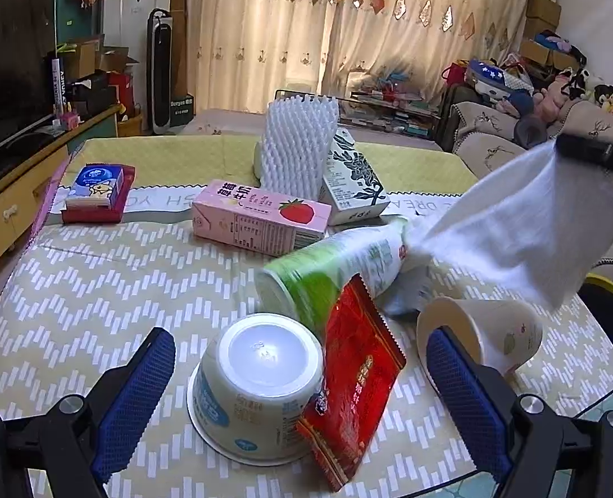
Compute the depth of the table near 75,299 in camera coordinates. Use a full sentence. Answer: The camera is separated from the table near 75,299 by 23.3 cm.
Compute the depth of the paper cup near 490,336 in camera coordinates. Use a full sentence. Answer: The camera is separated from the paper cup near 490,336 by 18.5 cm.
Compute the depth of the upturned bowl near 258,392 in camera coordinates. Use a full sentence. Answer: The camera is separated from the upturned bowl near 258,392 by 15.3 cm.
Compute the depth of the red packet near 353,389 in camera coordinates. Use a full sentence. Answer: The camera is separated from the red packet near 353,389 by 19.0 cm.
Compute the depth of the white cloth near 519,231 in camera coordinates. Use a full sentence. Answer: The camera is separated from the white cloth near 519,231 by 18.7 cm.
